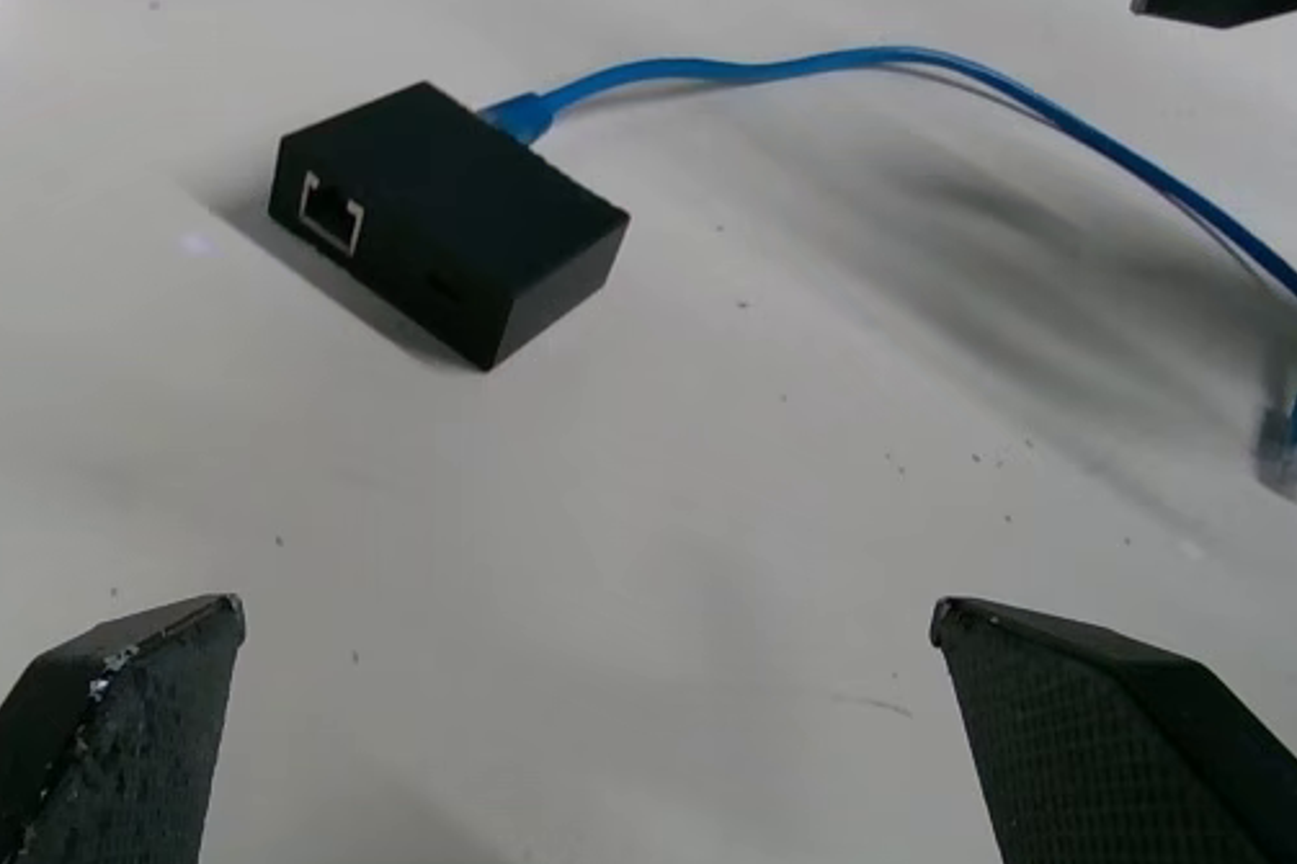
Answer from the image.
Please check if the small black box's width goes beyond 4.6 inches. Yes or no?
No

